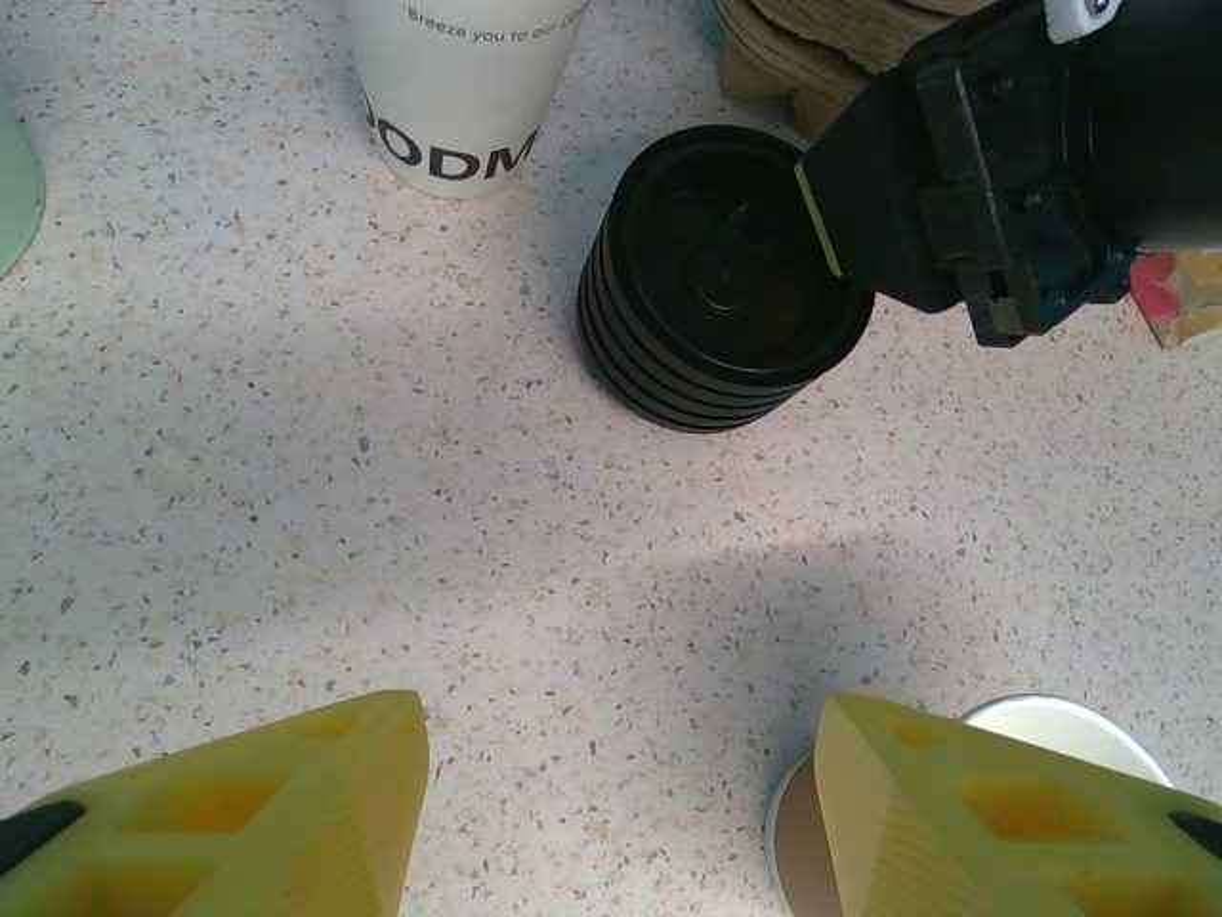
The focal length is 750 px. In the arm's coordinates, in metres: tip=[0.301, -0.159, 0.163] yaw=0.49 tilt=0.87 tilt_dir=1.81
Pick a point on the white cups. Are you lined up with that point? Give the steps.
White cups: pixel (459, 96)
Where the gripper would land if lowered vertically: (480, 735)
Error right in the image ≈ -0.029 m
Error up in the image ≈ 0.186 m
Image right, in the arm's axes = (cos(yaw), sin(yaw)) = (cos(0.49), sin(0.49)) = (0.882, 0.471)
Image up, in the arm's axes = (-sin(yaw), cos(yaw)) = (-0.471, 0.882)
Move = error right × image right + error up × image up = -0.029 × (0.882, 0.471) + 0.186 × (-0.471, 0.882) = (-0.113, 0.150) m
Goal = tip + move = (0.301, -0.159) + (-0.113, 0.150) = (0.188, -0.009) m
Length of the move = √((-0.113)² + 0.150²) = 0.188 m
Lined up (within 0.02 m)? 0.188 ≥ 0.02, so no
